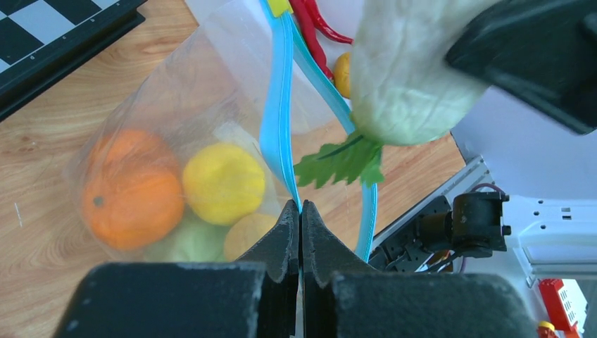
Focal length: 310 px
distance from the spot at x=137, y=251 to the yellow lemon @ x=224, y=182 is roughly 8.6 centimeters
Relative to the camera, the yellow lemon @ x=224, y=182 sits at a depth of 25.7 centimeters.
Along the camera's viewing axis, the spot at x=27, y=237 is 27.1 centimeters out.
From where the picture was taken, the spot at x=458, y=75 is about 9.7 centimeters away.
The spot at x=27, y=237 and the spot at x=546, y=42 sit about 37.8 centimeters from each other.
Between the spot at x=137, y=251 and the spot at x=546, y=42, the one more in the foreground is the spot at x=546, y=42.
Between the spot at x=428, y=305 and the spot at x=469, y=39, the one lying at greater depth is the spot at x=469, y=39.
